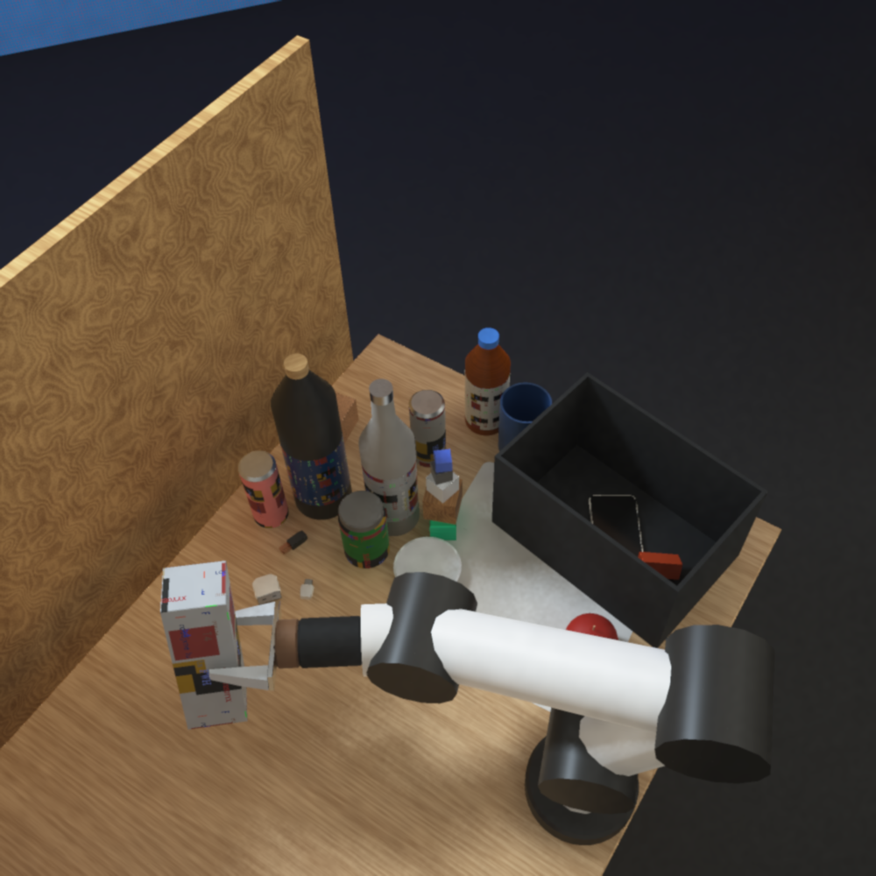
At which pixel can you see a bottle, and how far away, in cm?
(390, 461), 131.0 cm

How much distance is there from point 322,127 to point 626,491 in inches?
82.16

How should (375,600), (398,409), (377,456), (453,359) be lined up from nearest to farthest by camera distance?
1. (377,456)
2. (375,600)
3. (398,409)
4. (453,359)

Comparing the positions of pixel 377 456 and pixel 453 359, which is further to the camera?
pixel 453 359

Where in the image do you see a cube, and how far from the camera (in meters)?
(442, 461), 1.336 meters

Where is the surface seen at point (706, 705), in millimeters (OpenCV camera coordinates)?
(244, 243, 900)

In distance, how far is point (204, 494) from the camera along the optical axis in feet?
5.221

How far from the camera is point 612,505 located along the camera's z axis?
4.833ft

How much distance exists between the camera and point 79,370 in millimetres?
1211

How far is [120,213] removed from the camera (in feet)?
3.782

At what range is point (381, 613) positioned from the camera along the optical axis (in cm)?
112.5

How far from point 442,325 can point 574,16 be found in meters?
1.543

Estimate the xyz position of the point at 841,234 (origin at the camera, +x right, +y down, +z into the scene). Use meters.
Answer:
(1.151, -0.581, 2.823)

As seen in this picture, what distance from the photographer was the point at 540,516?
4.430 feet

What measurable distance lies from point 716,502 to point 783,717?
2.752 ft

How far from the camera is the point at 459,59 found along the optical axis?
3.367m

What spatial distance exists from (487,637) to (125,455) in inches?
23.73

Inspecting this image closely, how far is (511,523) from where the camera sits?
4.689 ft

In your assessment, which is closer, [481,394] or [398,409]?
[481,394]
